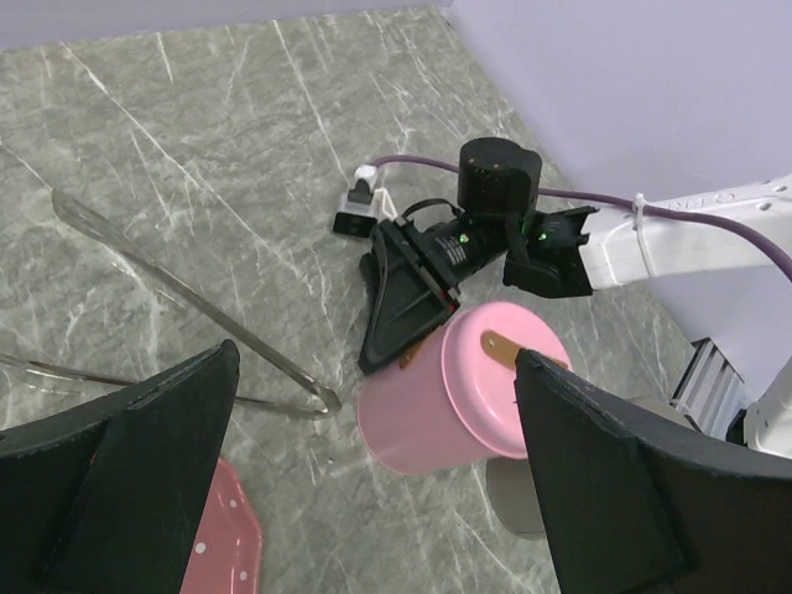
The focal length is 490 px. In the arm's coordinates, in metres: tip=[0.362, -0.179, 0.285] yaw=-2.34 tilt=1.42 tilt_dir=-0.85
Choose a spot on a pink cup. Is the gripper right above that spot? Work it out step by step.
Pink cup: pixel (438, 413)
Spot straight below the gripper: (216, 481)
Offset right in the picture ≈ 0.121 m
Offset up in the picture ≈ 0.039 m
Picture right, in the arm's axes = (cos(yaw), sin(yaw)) = (cos(-2.34), sin(-2.34)) = (-0.696, -0.718)
Picture up, in the arm's axes = (-sin(yaw), cos(yaw)) = (0.718, -0.696)
Move = offset right · picture right + offset up · picture up = 0.121 · (-0.696, -0.718) + 0.039 · (0.718, -0.696) = (-0.056, -0.114) m
New position = tip + move = (0.362, -0.179) + (-0.056, -0.114) = (0.306, -0.293) m
Length of the move = √((-0.056)² + (-0.114)²) = 0.127 m
Lined up (within 0.02 m)? 0.127 ≥ 0.02, so no
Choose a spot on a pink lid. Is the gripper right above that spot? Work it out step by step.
Pink lid: pixel (479, 384)
Spot straight below the gripper: (216, 481)
Offset right in the picture ≈ 0.124 m
Offset up in the picture ≈ 0.047 m
Picture right, in the arm's axes = (cos(yaw), sin(yaw)) = (cos(-2.34), sin(-2.34)) = (-0.696, -0.718)
Picture up, in the arm's axes = (-sin(yaw), cos(yaw)) = (0.718, -0.696)
Move = offset right · picture right + offset up · picture up = 0.124 · (-0.696, -0.718) + 0.047 · (0.718, -0.696) = (-0.053, -0.122) m
New position = tip + move = (0.362, -0.179) + (-0.053, -0.122) = (0.309, -0.301) m
Length of the move = √((-0.053)² + (-0.122)²) = 0.133 m
Lined up (within 0.02 m)? 0.133 ≥ 0.02, so no
